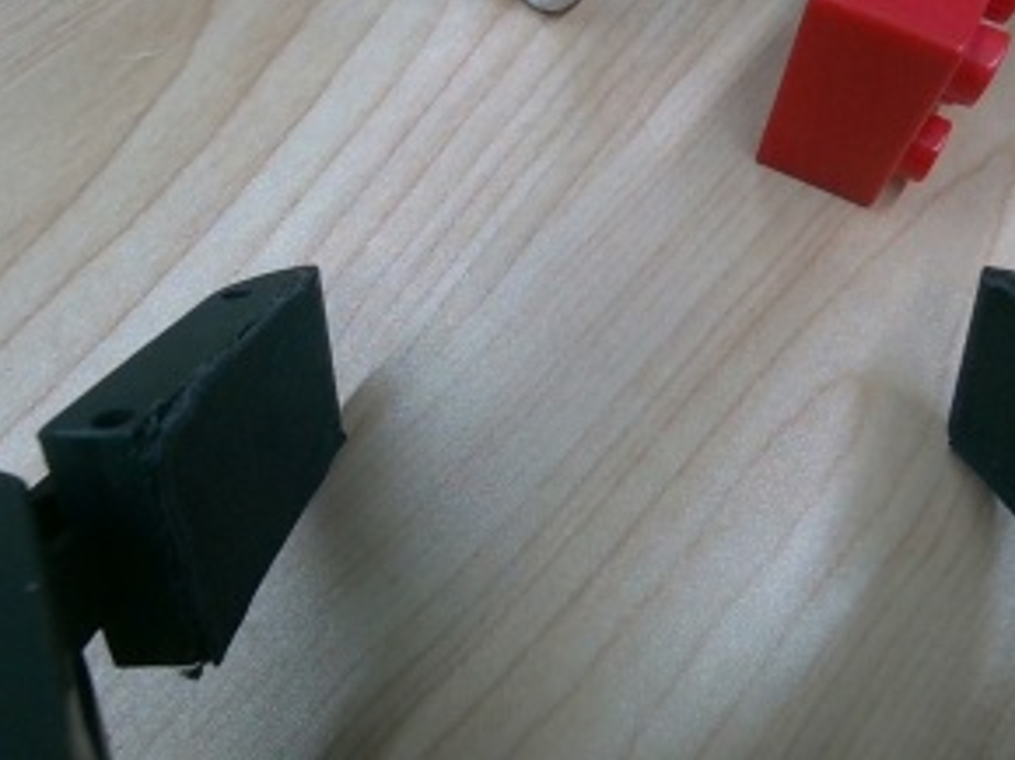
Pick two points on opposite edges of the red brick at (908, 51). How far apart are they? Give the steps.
Physical size ~ 2.4 cm
Edges: (806, 13), (983, 79)
Size in the image = sqrt((983 - 806)**2 + (79 - 13)**2) = 189 px
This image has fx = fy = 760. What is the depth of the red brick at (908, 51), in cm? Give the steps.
Distance = focal length * physical size / size in the image = 760 * 2.4 / 189 = 9.7 cm
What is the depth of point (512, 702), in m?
0.087
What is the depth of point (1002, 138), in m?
0.120
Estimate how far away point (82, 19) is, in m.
0.127
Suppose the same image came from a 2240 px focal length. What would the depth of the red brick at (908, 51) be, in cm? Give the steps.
Distance = focal length * physical size / size in the image = 2240 * 2.4 / 189 = 28.4 cm
